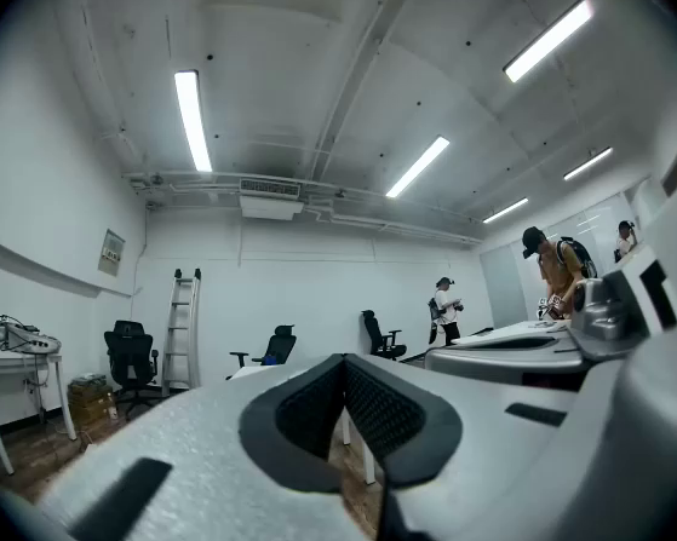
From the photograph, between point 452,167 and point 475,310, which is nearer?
point 452,167

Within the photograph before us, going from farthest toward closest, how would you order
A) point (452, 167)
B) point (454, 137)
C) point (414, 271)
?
point (414, 271)
point (452, 167)
point (454, 137)

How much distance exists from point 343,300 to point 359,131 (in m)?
2.867

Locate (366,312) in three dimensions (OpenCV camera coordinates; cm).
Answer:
(51.7, 79.6, 335.3)

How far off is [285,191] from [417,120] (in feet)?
7.538

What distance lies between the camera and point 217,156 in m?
2.209

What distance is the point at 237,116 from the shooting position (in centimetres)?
170.6

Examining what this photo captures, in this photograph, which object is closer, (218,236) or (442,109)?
(442,109)

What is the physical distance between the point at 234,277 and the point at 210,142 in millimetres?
2097

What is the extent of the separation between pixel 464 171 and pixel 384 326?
3779mm

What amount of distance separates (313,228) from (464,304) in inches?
182.55

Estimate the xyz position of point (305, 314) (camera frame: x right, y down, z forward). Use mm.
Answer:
(-559, 748, 3067)

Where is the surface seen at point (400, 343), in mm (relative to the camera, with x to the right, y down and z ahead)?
(1274, 1520, 3562)

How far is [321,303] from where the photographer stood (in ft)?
10.551

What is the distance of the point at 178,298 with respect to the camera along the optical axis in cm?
231.9

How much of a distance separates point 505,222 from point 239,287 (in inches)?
269.52

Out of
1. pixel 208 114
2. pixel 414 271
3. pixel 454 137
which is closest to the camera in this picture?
pixel 208 114

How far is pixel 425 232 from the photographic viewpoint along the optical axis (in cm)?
406.4

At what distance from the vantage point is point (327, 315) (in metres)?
3.198

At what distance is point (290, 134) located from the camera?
84.48 inches

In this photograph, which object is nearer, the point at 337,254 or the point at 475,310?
the point at 337,254

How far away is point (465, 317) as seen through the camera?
14.764 ft

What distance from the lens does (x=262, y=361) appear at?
1697mm
